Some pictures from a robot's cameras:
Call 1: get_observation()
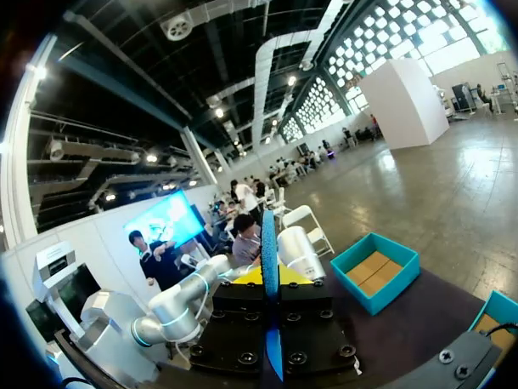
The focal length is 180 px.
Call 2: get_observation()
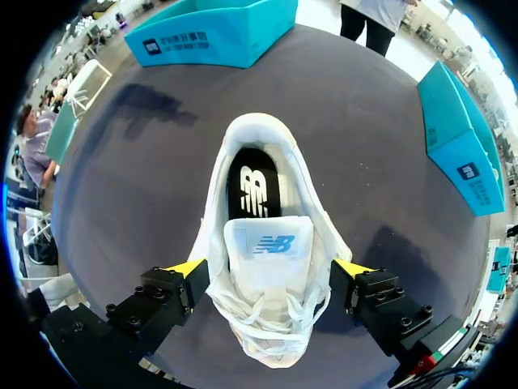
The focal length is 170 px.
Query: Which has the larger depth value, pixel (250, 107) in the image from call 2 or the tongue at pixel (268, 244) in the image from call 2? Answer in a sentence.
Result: That's pixel (250, 107) in the image from call 2.
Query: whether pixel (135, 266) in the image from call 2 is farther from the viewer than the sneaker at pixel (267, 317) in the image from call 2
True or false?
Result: true
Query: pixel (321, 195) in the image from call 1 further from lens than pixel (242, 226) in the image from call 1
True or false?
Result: true
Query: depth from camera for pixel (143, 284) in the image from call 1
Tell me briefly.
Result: Estimated at 2.32 m.
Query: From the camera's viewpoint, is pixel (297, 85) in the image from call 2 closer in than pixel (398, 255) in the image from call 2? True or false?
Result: false
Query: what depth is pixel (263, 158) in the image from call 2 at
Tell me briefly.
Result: Around 0.13 m.
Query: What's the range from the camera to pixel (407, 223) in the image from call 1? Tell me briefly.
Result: Looks like 1.79 m.
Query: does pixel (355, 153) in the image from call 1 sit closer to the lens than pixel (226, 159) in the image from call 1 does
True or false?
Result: true
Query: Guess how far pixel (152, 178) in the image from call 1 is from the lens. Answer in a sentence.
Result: That's 6.33 m.
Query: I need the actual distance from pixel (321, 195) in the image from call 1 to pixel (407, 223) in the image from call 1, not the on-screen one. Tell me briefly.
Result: About 3.11 m apart.
